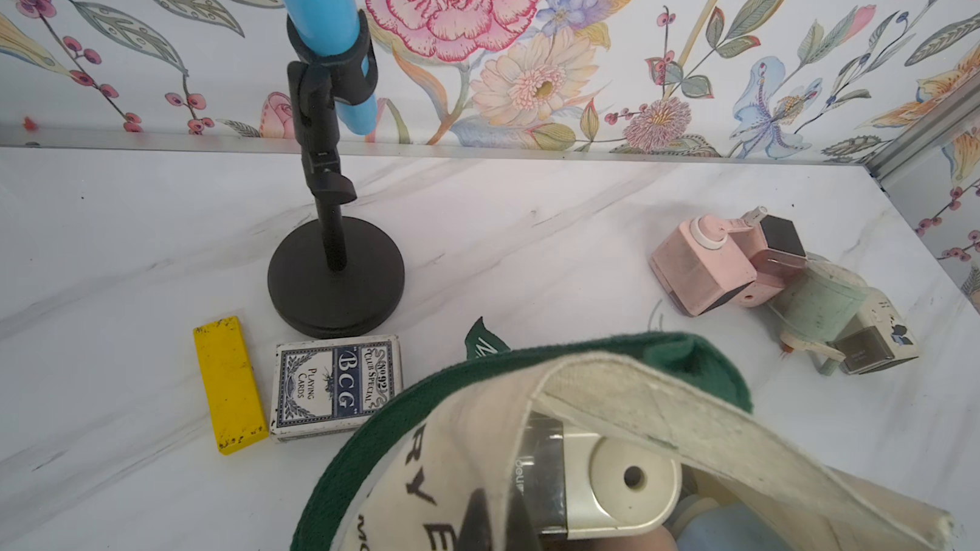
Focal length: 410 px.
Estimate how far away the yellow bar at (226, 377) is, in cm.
29.4
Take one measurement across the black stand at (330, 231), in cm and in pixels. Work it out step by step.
Actual size ≈ 19.5 cm
Edge pixels: (313, 53), (341, 336)
Size in the image = √((341 − 313)² + (336 − 53)²) = 284 px
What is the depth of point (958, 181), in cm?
61.5
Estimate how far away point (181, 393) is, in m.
0.293
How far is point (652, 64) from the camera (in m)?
0.452
